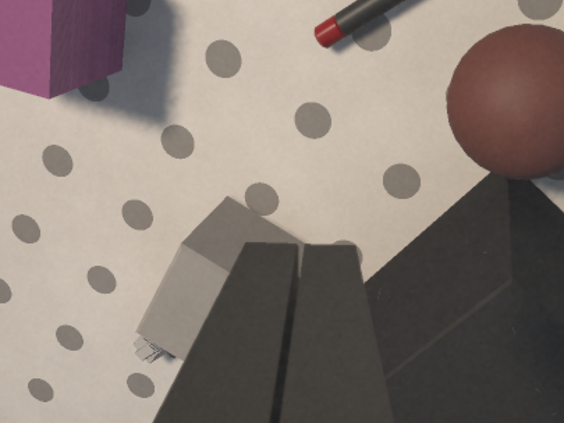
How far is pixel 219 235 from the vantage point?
242mm

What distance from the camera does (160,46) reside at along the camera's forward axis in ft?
0.82

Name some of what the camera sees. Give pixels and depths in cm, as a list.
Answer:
- block (204,274): 23.0 cm
- ball (527,102): 17.2 cm
- box (556,372): 15.8 cm

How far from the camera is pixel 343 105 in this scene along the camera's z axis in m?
0.24

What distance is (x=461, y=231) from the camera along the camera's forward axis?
0.682ft

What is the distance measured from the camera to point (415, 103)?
0.750 ft

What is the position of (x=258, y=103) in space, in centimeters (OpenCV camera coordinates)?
(-0.9, -4.1, 24.7)

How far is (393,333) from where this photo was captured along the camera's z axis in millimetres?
192

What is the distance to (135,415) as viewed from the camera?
333 millimetres

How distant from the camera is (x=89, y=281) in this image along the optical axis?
30.7 centimetres
